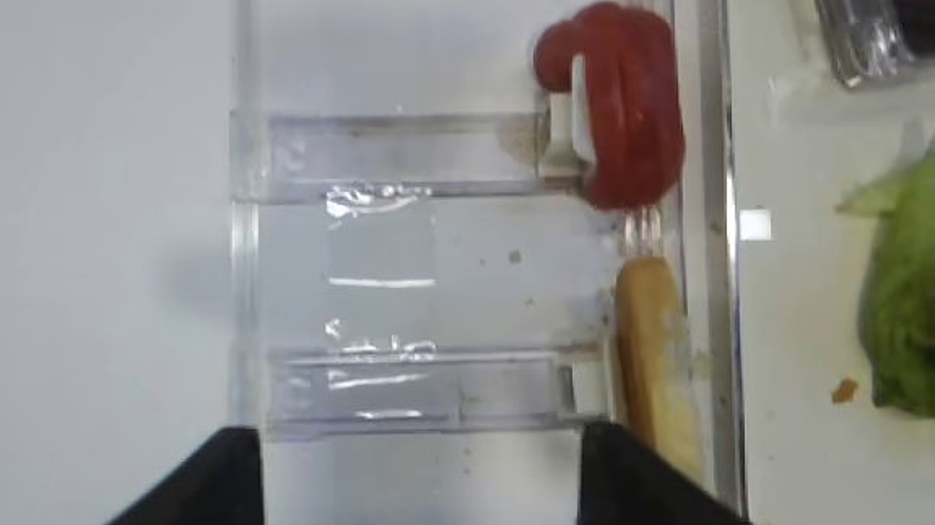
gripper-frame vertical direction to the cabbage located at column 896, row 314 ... Down
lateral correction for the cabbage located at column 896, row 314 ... Right
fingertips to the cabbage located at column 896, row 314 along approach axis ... 181 mm
